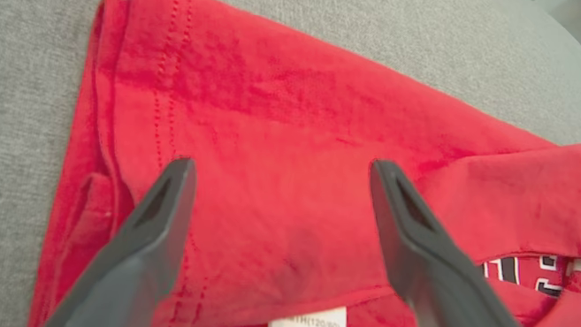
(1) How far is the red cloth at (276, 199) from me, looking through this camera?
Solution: 5.2 inches
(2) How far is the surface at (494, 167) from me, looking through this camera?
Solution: 8.0 inches
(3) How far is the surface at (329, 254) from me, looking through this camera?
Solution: 5.1 inches
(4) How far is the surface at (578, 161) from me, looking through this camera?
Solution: 9.2 inches
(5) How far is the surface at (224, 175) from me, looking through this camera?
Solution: 5.1 inches
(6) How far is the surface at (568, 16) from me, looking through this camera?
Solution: 95.0 inches
